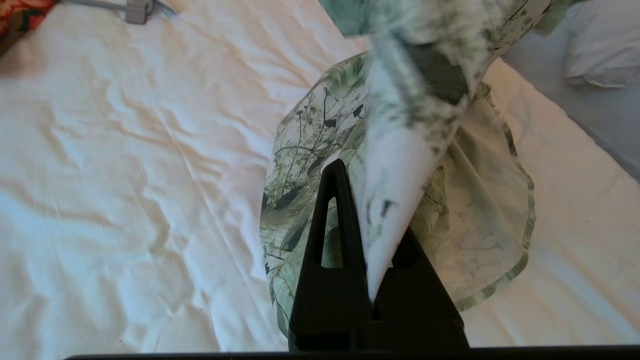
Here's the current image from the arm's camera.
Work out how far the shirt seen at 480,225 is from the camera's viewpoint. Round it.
37cm.
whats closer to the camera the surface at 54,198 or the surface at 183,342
The surface at 183,342.
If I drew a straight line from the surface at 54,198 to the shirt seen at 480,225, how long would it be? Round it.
46cm.
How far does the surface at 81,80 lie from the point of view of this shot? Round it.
43cm.
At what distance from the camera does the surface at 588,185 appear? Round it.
44cm.
